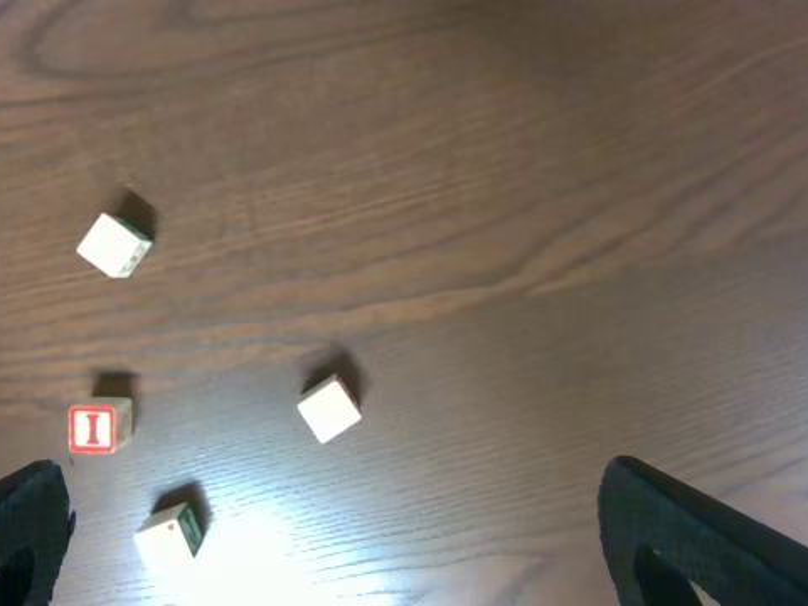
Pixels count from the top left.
(1) how far till the fingertips are even with the red-edged block at pixel (91, 419)
In cm, please.
Solution: The along-axis distance from the fingertips to the red-edged block at pixel (91, 419) works out to 21.3 centimetres.
(2) what depth is the pale block at pixel (327, 404) at
In cm, please.
Solution: In this image, the depth of the pale block at pixel (327, 404) is roughly 34.6 centimetres.
(3) Where's the red-edged block at pixel (91, 419) relative to the claw, left or right?
Solution: Aligning the TCP with the red-edged block at pixel (91, 419) requires a shift to the left.
